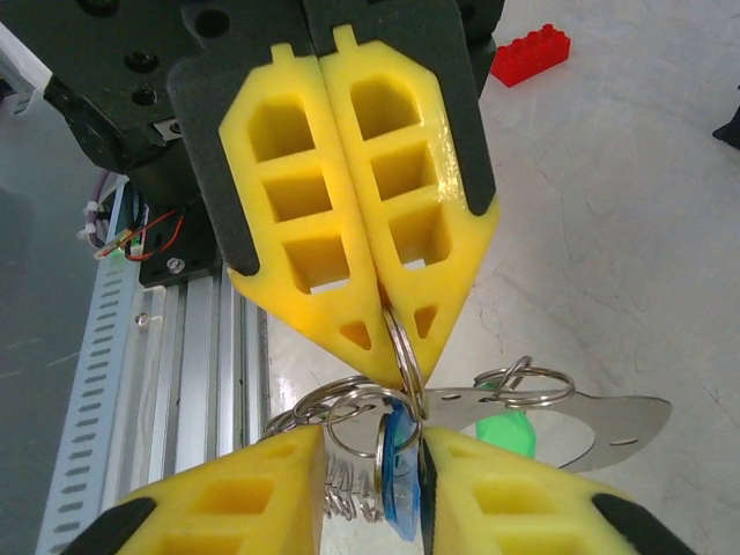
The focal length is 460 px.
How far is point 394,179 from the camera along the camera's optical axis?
87mm

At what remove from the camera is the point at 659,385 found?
0.254 meters

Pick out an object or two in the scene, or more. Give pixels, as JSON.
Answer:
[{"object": "flat silver tag", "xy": [624, 422]}, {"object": "blue key", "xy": [401, 487]}, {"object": "green key", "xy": [505, 437]}]

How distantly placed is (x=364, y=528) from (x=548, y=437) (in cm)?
11.4

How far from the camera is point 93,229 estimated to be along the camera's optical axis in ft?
1.387

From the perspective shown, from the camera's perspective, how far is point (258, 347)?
0.326 m

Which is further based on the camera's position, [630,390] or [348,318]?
[630,390]

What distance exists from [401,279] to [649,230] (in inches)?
11.51

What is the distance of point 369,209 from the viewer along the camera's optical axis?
8.1 centimetres

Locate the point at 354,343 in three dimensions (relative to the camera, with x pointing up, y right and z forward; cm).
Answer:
(-1.2, -0.2, 8.5)

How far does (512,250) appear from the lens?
32.1cm

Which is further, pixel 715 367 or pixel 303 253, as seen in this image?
pixel 715 367

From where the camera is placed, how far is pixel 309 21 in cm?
7.9

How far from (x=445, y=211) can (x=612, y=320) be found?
24.3 cm

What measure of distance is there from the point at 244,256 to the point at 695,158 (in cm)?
37.0

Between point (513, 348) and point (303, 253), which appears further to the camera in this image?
point (513, 348)

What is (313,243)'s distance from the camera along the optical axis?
8.3 cm

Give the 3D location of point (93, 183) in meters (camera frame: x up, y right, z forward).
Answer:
(0.099, -0.281, 0.466)
